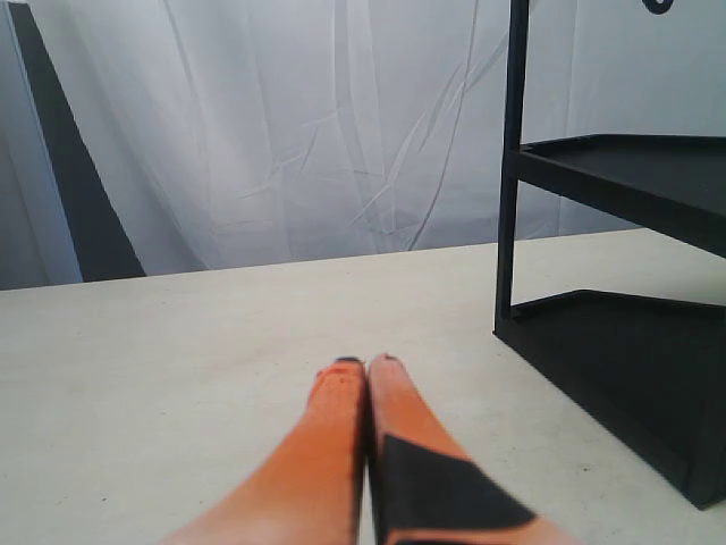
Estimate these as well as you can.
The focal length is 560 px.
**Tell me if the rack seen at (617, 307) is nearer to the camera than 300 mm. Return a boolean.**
false

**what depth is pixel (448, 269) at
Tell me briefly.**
Looks like 679 mm.

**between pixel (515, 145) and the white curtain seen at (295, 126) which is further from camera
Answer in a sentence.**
The farther one is the white curtain seen at (295, 126).

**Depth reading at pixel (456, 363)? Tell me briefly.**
Around 494 mm.

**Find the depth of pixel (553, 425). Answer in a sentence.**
The camera is 418 mm from pixel (553, 425).

